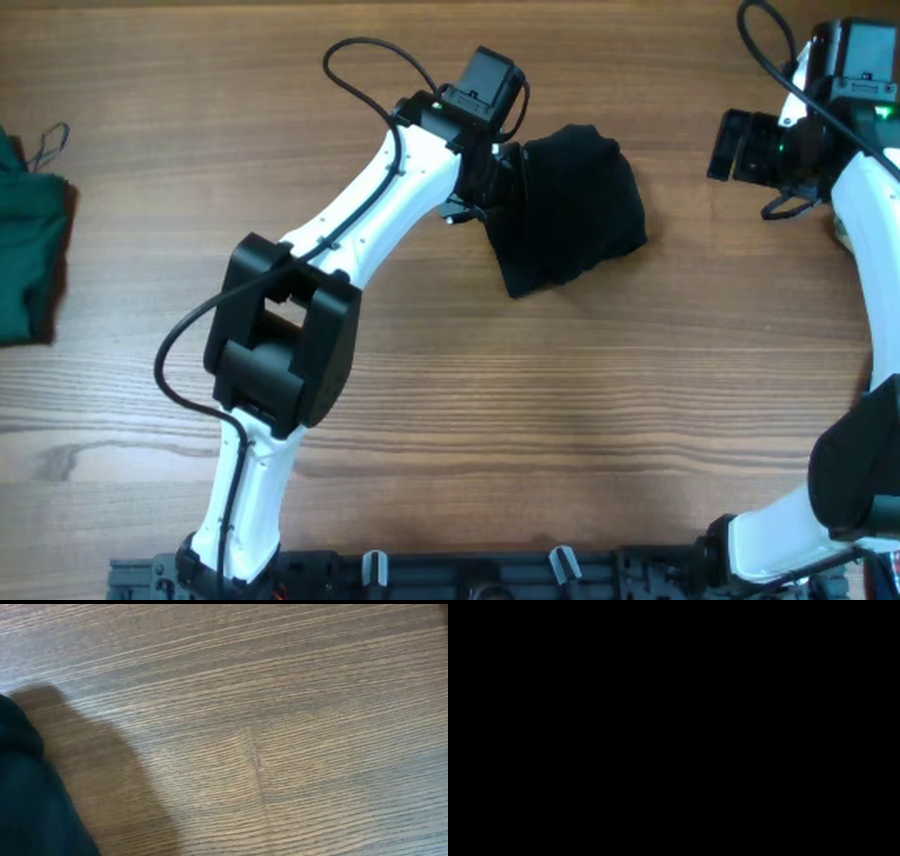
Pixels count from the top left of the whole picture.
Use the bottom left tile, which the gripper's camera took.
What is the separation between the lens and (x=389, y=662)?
0.810ft

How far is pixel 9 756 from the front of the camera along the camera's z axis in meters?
0.25

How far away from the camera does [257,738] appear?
0.25 metres

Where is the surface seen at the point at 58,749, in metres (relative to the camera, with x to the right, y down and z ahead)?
(-0.115, 0.014, 0.271)

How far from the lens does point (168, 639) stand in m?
0.27

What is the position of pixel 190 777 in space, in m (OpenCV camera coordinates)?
(-0.022, 0.033, 0.257)

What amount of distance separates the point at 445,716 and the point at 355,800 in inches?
3.35

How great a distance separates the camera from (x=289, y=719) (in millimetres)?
252

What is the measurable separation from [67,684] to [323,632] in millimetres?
183

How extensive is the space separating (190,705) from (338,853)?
14.5cm

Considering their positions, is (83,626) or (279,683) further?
(83,626)

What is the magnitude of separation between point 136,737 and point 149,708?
0.02 meters

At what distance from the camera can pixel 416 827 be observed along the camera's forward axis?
23.5 cm

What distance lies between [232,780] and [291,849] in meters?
0.06

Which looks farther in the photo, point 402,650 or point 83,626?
point 83,626

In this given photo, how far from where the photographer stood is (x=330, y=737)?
0.813 feet

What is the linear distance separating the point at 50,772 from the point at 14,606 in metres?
0.12

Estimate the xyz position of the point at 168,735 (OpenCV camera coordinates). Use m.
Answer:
(-0.038, 0.004, 0.262)

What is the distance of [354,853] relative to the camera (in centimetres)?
23.9

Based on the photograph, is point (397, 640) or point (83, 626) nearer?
point (397, 640)

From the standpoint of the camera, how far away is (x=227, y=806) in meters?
0.25
